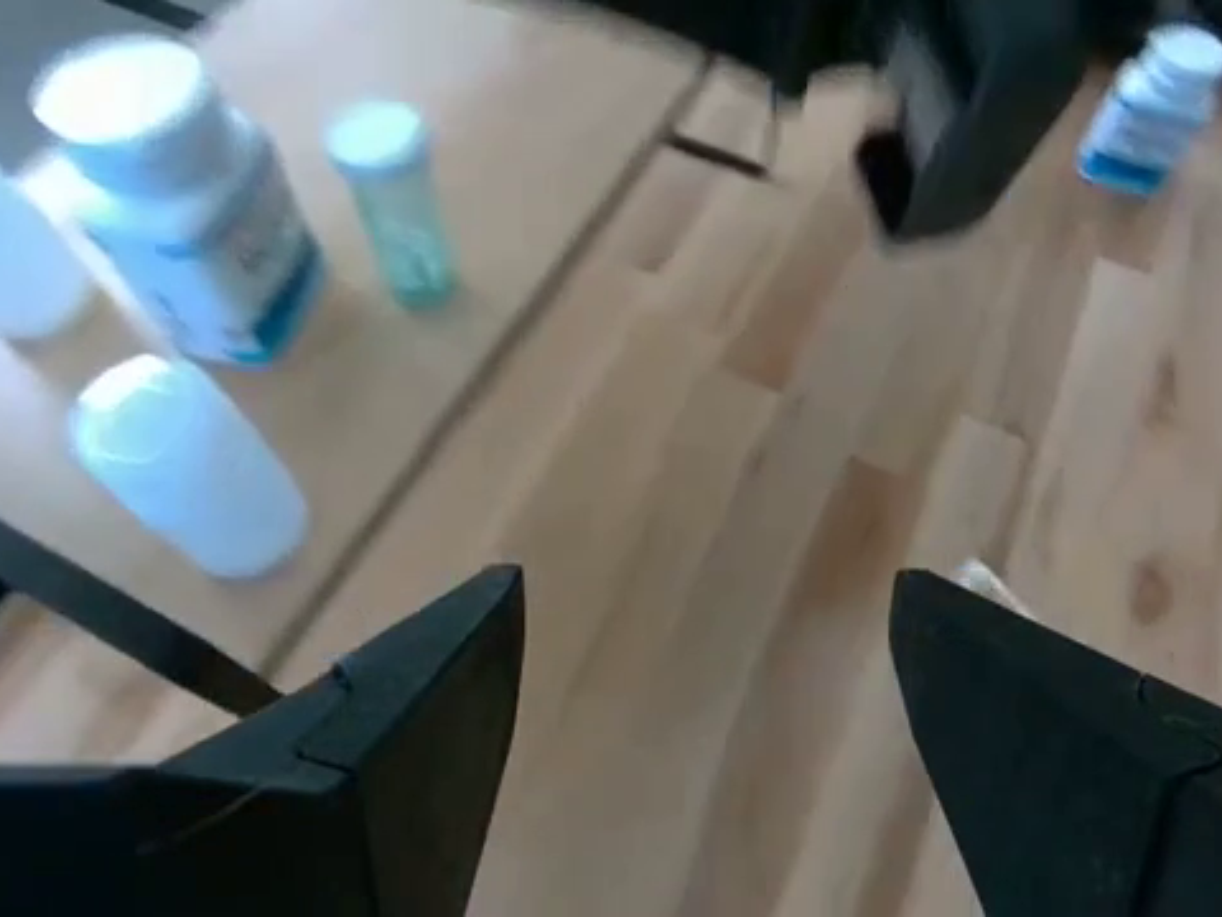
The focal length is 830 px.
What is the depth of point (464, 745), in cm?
8.0
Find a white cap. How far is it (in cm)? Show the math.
Pixel: (126, 100)
Opposite edges: (60, 141), (213, 85)
Size in the image = sqrt((213 - 60)**2 + (141 - 85)**2) = 163 px
True size ~ 3.7 cm
Distance = focal length * true size / size in the image = 830 * 3.7 / 163 = 18.8 cm
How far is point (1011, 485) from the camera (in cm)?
40.9
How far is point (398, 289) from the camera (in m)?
0.268
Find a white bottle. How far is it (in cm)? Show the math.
Pixel: (1157, 113)
Opposite edges: (1113, 87), (1197, 131)
Size in the image = sqrt((1197 - 1113)**2 + (131 - 87)**2) = 95 px
True size ~ 5.2 cm
Distance = focal length * true size / size in the image = 830 * 5.2 / 95 = 45.4 cm
